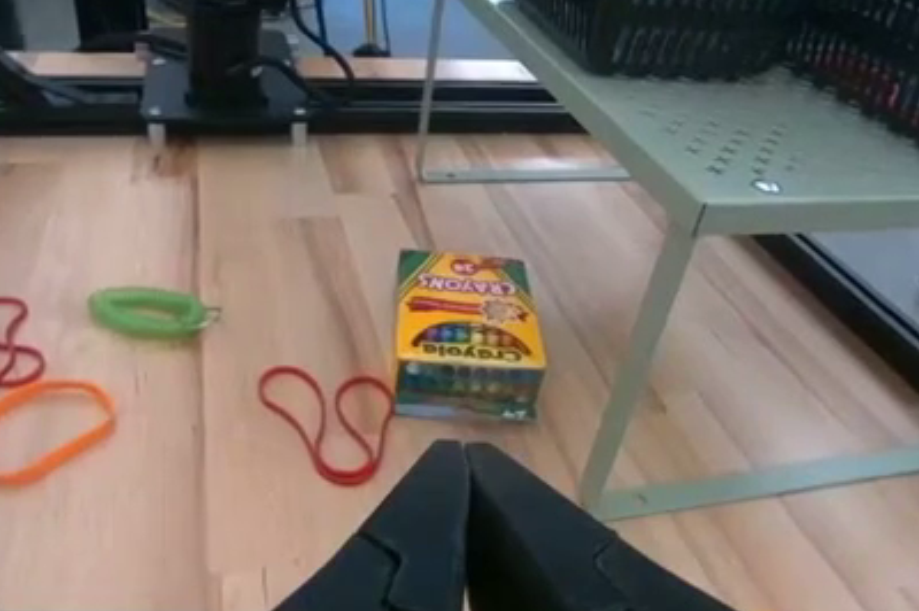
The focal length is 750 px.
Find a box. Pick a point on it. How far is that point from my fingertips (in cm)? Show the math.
Where the fingertips would meet: at (474, 469), depth ≈ 10.9 cm
Box: at (467, 334), depth ≈ 37.5 cm
Forward = object depth - fingertip depth = 37.5 - 10.9 = 26.6 cm
Right of the fingertips ≈ 2.2 cm
Down from the fingertips ≈ -2.3 cm
Distance = √(forward² + right² + down²) = √(26.6² + 2.2² + (-2.3)²) = 26.8 cm
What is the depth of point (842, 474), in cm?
35.9
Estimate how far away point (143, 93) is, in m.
0.572
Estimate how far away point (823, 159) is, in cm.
26.9
